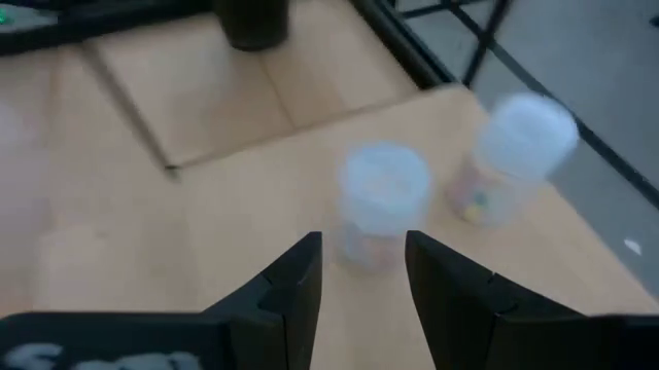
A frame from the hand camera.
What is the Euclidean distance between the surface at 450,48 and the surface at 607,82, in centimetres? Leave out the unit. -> 71.6
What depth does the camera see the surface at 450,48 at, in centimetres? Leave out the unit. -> 162.4
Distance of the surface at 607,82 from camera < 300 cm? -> yes
